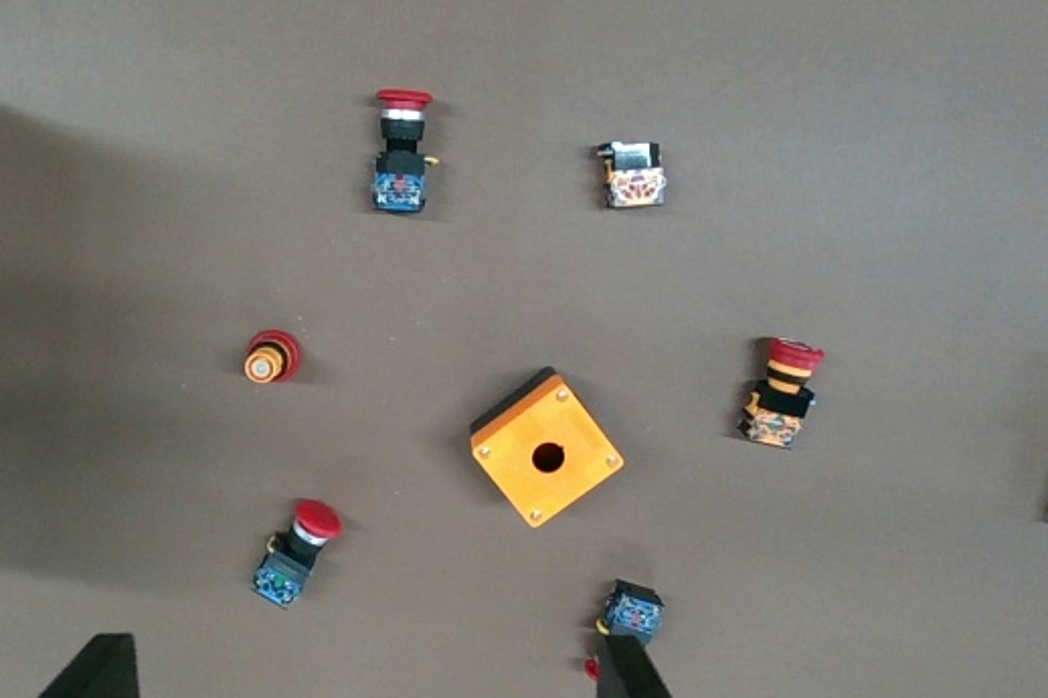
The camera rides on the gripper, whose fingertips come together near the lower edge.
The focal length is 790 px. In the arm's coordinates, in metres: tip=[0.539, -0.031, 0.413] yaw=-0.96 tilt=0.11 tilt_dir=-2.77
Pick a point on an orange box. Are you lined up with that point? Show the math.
Orange box: pixel (547, 446)
Where the gripper would land: (433, 367)
Error right in the image: about 0.078 m
Error up in the image: about -0.049 m
Image right, in the arm's axes = (cos(yaw), sin(yaw)) = (cos(-0.96), sin(-0.96)) = (0.574, -0.819)
Image up, in the arm's axes = (-sin(yaw), cos(yaw)) = (0.819, 0.574)
Move = error right * image right + error up * image up = 0.078 * (0.574, -0.819) + (-0.049) * (0.819, 0.574) = (0.005, -0.092) m
Target = tip + move = (0.539, -0.031) + (0.005, -0.092) = (0.544, -0.123) m
Length of the move = sqrt(0.005^2 + (-0.092)^2) = 0.092 m
Lined up (within 0.02 m)? 0.092 >= 0.02, so no
